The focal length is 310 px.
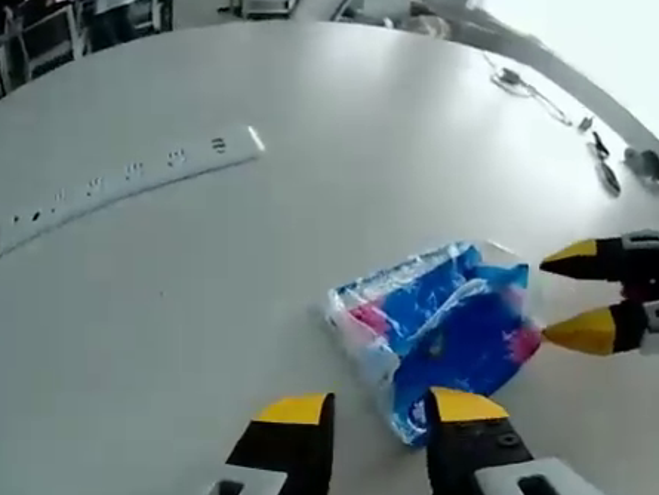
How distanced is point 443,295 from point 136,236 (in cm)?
22.8

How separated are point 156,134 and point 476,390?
36.5 centimetres

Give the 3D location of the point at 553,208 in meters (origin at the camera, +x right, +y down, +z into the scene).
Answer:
(0.279, -0.053, 0.321)

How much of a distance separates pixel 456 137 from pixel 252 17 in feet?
9.167

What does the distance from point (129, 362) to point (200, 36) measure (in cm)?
67.1

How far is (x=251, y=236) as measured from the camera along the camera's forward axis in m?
0.219

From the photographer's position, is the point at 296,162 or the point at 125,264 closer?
the point at 125,264

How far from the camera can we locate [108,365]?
0.473 feet

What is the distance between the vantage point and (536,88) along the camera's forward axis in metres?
0.825

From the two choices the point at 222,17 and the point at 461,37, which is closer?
the point at 461,37

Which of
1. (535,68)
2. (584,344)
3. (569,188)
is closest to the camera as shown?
(584,344)

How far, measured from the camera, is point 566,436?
0.146 m

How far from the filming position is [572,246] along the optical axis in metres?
0.182

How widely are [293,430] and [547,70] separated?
2.319 meters

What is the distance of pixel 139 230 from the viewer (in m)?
0.207

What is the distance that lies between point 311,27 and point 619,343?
0.857 metres

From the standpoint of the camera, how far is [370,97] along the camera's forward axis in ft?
1.331

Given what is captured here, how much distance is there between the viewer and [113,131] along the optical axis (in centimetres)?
28.2

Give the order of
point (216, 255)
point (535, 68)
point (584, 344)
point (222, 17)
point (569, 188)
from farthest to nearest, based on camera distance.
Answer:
point (222, 17), point (535, 68), point (569, 188), point (216, 255), point (584, 344)

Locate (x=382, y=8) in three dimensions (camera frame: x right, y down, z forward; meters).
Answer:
(0.273, -1.496, 1.523)

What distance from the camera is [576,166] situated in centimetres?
44.1

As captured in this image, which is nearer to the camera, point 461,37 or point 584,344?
point 584,344

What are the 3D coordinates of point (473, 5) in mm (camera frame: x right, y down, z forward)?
(997, -1859, 1661)
